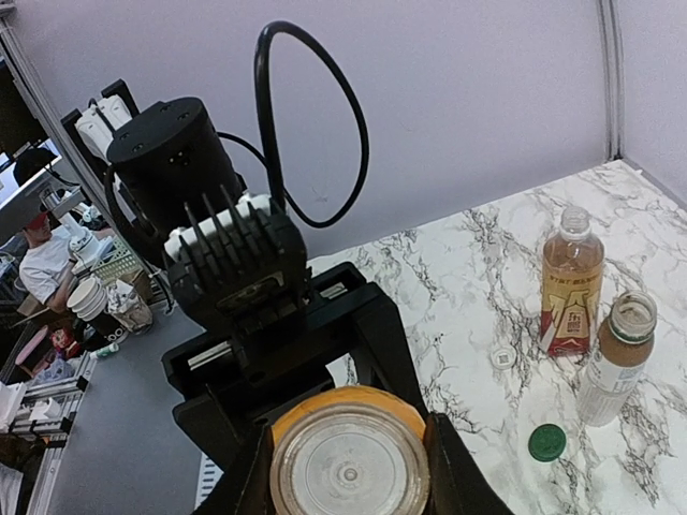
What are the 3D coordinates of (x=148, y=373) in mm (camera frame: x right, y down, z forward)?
(-350, 225, 615)

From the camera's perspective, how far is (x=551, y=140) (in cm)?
62.3

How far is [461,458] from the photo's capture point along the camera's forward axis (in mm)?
67

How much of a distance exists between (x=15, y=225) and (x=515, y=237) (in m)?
1.128

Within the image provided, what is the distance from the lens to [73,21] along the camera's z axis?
430 mm

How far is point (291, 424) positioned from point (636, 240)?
0.590 metres

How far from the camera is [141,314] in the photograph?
69.8cm

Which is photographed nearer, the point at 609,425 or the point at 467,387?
the point at 609,425

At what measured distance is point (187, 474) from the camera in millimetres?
425

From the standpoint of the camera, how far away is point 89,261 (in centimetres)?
112.6

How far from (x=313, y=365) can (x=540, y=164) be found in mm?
693

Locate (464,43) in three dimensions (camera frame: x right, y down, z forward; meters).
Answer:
(0.215, -0.348, 0.517)

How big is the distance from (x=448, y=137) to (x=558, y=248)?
1.221 feet

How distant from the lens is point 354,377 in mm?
466

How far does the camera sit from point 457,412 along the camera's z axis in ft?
1.228

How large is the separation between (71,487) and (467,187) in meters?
0.933

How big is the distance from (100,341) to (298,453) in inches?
33.21

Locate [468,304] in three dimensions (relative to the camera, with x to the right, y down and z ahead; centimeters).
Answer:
(18.6, 6.8, 48.7)

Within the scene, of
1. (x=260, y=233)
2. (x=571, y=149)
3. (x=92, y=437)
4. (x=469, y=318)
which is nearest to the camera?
(x=260, y=233)

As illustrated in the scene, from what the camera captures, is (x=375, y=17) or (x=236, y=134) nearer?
(x=375, y=17)

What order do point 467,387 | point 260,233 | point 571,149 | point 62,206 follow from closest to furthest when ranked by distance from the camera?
point 260,233 → point 467,387 → point 571,149 → point 62,206

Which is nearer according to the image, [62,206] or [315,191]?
[315,191]

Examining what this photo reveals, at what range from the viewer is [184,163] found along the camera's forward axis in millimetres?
160
